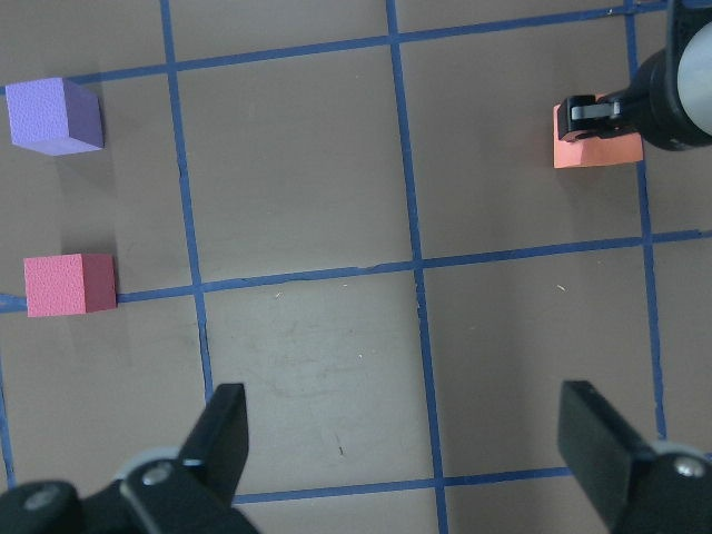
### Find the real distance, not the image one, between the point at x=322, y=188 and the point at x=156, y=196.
7.1 inches

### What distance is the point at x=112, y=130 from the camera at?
22.1 inches

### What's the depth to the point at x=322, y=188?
21.8 inches

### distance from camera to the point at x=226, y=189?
22.0 inches

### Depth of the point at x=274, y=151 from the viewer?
21.8 inches

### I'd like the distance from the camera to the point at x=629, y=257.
21.4 inches

